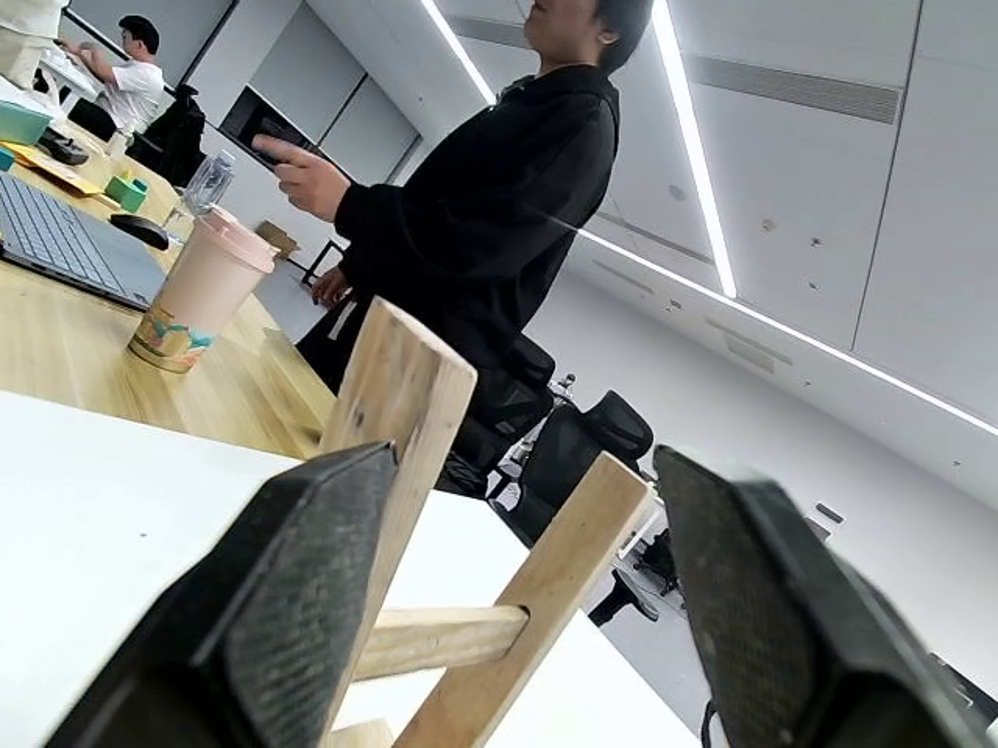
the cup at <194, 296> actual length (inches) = 7
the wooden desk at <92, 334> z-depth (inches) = 20
